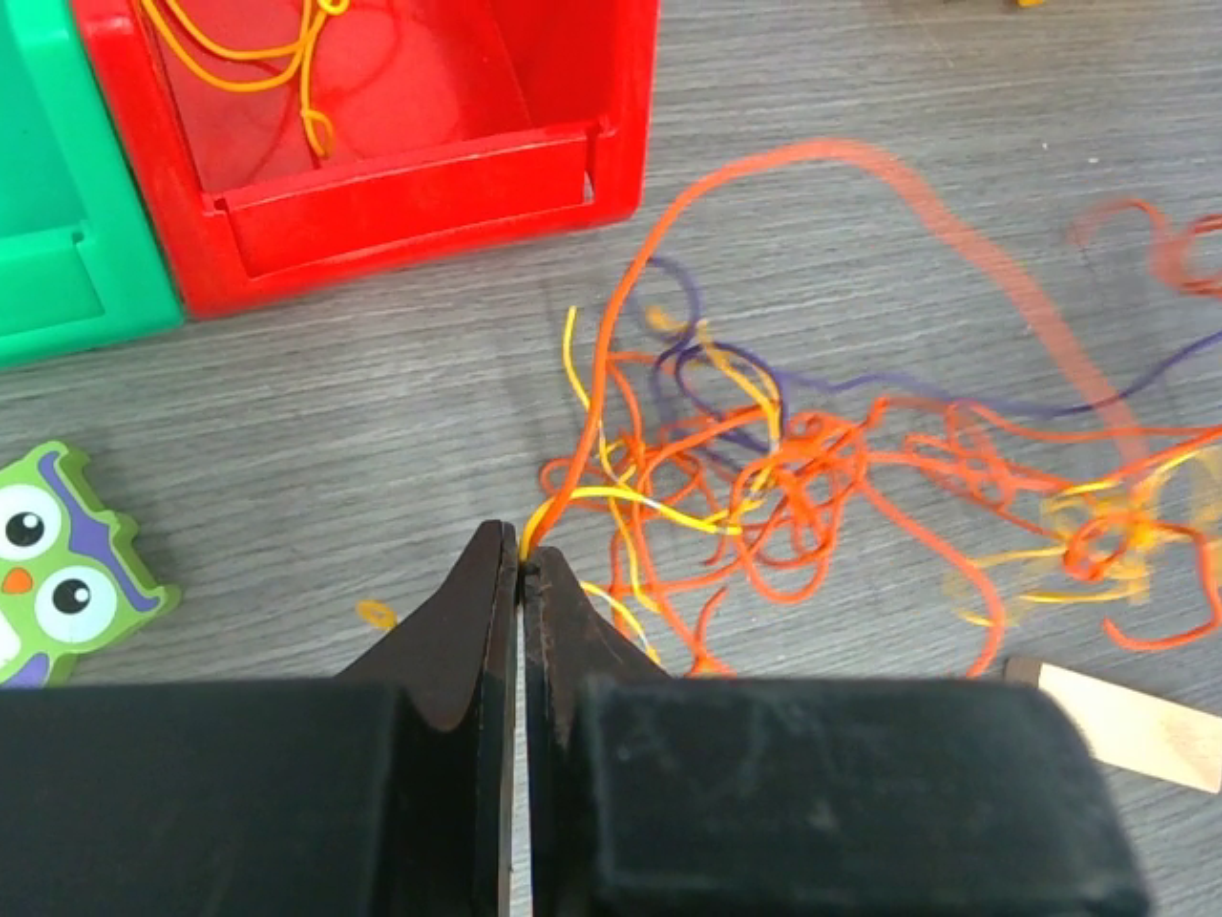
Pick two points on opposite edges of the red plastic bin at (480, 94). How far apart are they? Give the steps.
True span ≈ 12.1 cm
Edge pixels: (126, 158), (644, 158)
Span in pixels = 644 - 126 = 518 px
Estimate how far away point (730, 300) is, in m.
0.261
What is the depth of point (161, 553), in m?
0.213
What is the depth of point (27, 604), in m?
0.188
